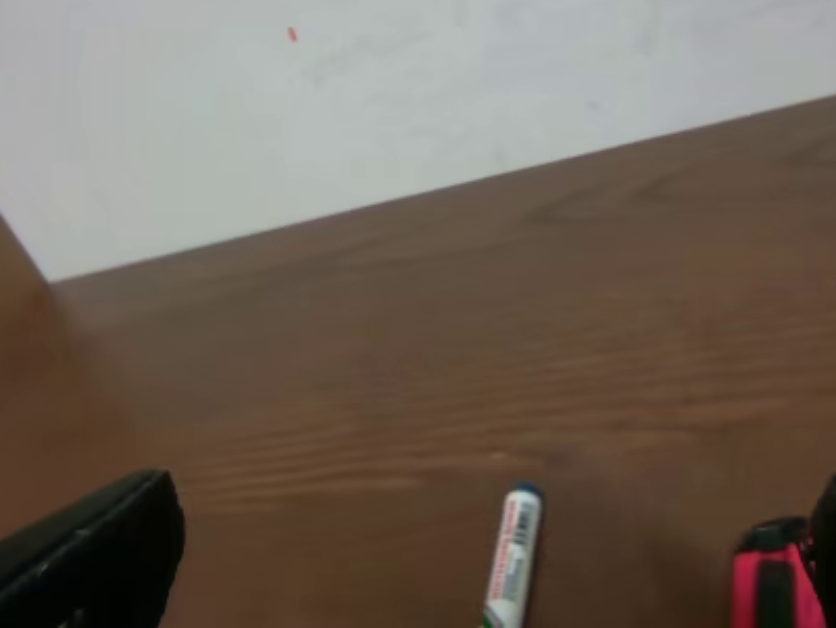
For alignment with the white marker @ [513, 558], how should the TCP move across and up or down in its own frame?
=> Right 0.010 m and down 0.148 m.
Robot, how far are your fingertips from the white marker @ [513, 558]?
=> Around 0.191 m.
